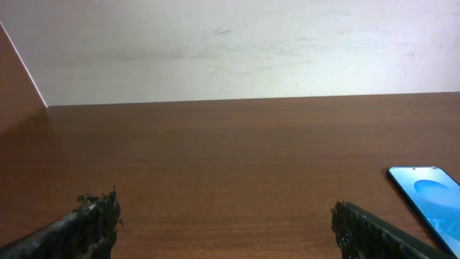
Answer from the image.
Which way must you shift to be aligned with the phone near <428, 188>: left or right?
right

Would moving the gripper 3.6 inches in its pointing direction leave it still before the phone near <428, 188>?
yes

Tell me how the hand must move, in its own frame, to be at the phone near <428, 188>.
right by 10.6 inches, down by 5.4 inches and forward by 7.0 inches

